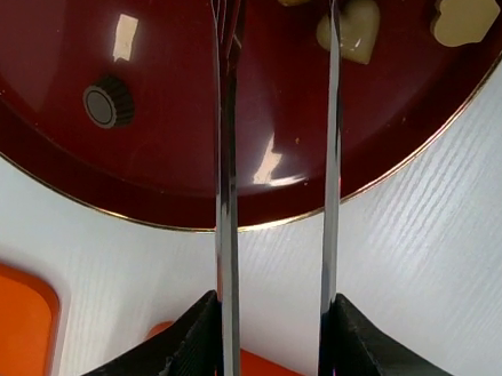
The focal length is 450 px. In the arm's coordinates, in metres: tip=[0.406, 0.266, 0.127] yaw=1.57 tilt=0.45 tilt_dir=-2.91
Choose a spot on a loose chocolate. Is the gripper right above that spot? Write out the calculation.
Loose chocolate: pixel (349, 30)
Spot straight below the gripper: (296, 208)
Offset right in the picture ≈ 0.021 m
Offset up in the picture ≈ 0.082 m
Picture right, in the arm's axes = (cos(yaw), sin(yaw)) = (cos(1.57), sin(1.57)) = (0.001, 1.000)
Picture up, in the arm's axes = (-sin(yaw), cos(yaw)) = (-1.000, 0.001)
Move = offset right × picture right + offset up × picture up = 0.021 × (0.001, 1.000) + 0.082 × (-1.000, 0.001) = (-0.082, 0.021) m
Goal = tip + move = (0.406, 0.266) + (-0.082, 0.021) = (0.324, 0.287) m
Length of the move = √((-0.082)² + 0.021²) = 0.085 m
Lined up (within 0.02 m)? 0.085 ≥ 0.02, so no
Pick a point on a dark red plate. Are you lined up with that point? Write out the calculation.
Dark red plate: pixel (53, 165)
Spot straight below the gripper: (296, 208)
Offset right in the picture ≈ -0.130 m
Offset up in the picture ≈ 0.016 m
Picture right, in the arm's axes = (cos(yaw), sin(yaw)) = (cos(1.57), sin(1.57)) = (0.001, 1.000)
Picture up, in the arm's axes = (-sin(yaw), cos(yaw)) = (-1.000, 0.001)
Move = offset right × picture right + offset up × picture up = -0.130 × (0.001, 1.000) + 0.016 × (-1.000, 0.001) = (-0.016, -0.130) m
Goal = tip + move = (0.406, 0.266) + (-0.016, -0.130) = (0.390, 0.136) m
Length of the move = √((-0.016)² + (-0.130)²) = 0.131 m
Lined up (within 0.02 m)? 0.131 ≥ 0.02, so no
